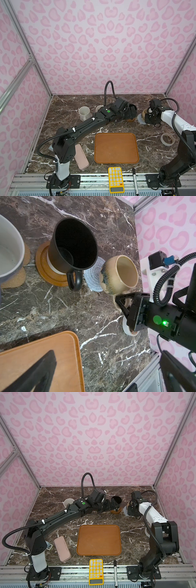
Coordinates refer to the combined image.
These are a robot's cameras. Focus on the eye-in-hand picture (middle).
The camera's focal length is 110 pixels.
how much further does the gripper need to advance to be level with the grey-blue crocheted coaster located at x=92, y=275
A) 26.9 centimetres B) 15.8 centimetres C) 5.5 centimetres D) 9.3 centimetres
A
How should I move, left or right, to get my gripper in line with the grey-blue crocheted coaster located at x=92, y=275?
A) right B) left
B
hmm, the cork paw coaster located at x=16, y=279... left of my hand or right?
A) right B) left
B
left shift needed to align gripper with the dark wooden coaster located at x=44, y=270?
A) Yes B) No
A
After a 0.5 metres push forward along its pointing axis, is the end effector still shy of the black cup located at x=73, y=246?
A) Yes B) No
B
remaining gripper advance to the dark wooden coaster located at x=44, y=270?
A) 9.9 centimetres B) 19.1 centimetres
B
